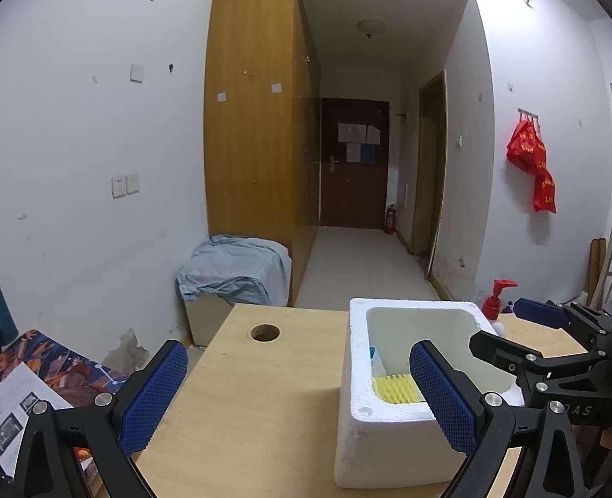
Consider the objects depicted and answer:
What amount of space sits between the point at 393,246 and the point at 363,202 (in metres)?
1.01

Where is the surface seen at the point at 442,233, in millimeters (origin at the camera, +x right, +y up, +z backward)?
(1230, 155, -2167)

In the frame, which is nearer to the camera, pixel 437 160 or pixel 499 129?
pixel 499 129

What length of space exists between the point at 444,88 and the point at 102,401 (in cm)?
269.4

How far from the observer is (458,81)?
62.17 inches

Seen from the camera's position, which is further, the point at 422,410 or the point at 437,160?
the point at 437,160

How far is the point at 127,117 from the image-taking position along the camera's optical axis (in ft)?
2.77

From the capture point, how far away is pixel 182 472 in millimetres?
212

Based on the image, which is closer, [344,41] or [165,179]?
[165,179]

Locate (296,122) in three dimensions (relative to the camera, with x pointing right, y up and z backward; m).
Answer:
(-0.055, 0.853, -1.651)

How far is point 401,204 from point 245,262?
2847mm

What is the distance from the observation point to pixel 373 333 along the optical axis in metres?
0.31

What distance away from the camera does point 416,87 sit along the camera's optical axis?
2.62 m

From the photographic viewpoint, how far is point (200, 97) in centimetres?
142.5

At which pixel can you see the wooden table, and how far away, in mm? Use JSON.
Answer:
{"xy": [252, 439], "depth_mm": 278}

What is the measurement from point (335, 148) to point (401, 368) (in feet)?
12.99

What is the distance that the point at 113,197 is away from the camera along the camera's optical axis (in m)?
0.85

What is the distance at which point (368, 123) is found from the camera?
12.109 feet
